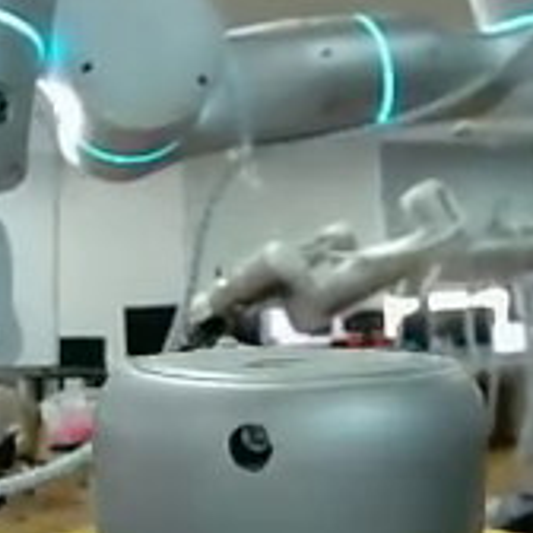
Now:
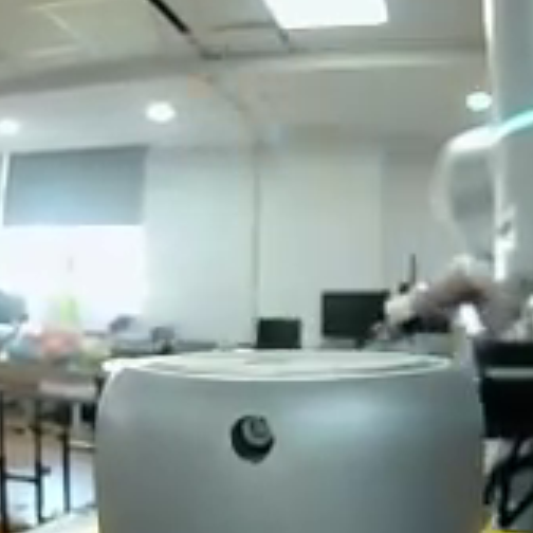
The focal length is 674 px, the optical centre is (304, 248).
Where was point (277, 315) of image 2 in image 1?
[79, 334]
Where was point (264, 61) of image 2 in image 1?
hidden
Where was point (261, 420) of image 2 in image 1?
moved
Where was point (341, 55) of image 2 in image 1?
hidden
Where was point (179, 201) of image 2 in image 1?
out of view
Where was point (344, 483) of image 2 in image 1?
moved
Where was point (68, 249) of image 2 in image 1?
out of view
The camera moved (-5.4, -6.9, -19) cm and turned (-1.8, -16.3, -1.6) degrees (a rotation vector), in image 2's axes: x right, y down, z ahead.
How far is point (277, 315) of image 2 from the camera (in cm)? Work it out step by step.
Same point in image 1: (79, 334)
Lens distortion: too large to triangulate
Estimated depth ≈ 521.3 cm
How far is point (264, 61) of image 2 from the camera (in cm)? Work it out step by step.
Same point in image 1: hidden, so can't triangulate
Estimated depth ≈ 406.8 cm
